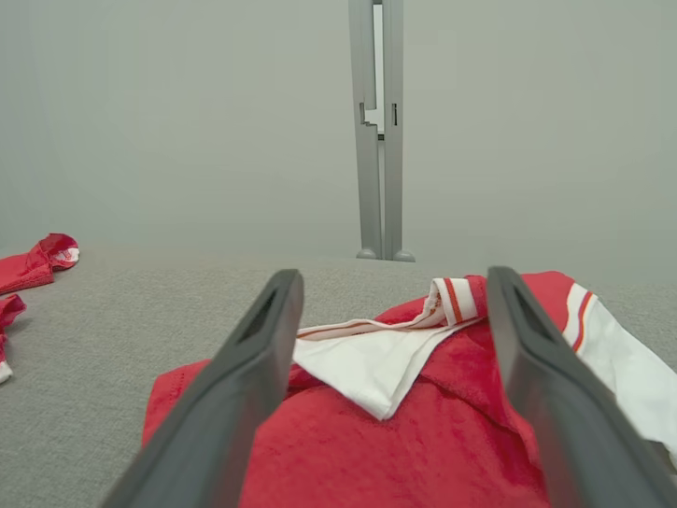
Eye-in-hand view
Not the pixel distance, the real one: how far is the surface at x=85, y=192 from the crumpled garment seen at x=378, y=481?
=> That's roughly 37.8 inches.
What depth would a depth sensor at the camera report for the surface at x=578, y=132?
=> Roughly 26.4 inches from the viewpoint.
Report the depth value at the crumpled garment seen at x=378, y=481.
=> The camera is 8.9 inches from the crumpled garment seen at x=378, y=481.
